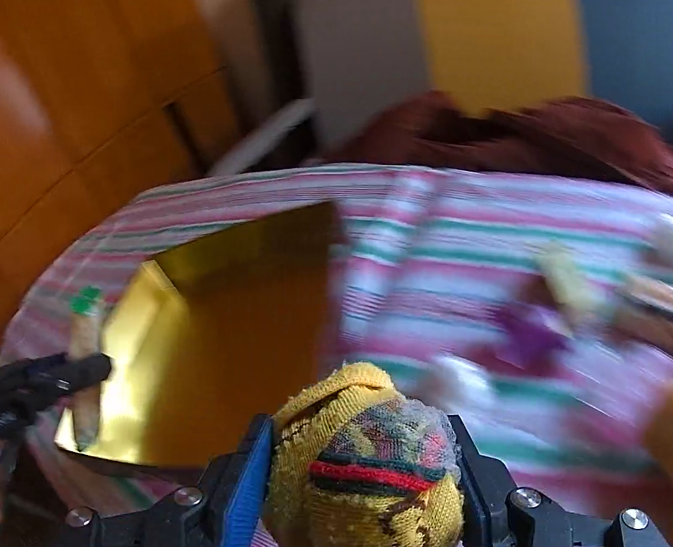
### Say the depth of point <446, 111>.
The depth of point <446, 111> is 59.5 cm.

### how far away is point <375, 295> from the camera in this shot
Relative to the camera, point <375, 295> sits at a depth of 35.5 cm.

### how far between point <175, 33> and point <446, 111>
The distance from point <175, 33> to point <446, 111> is 114.7 cm.

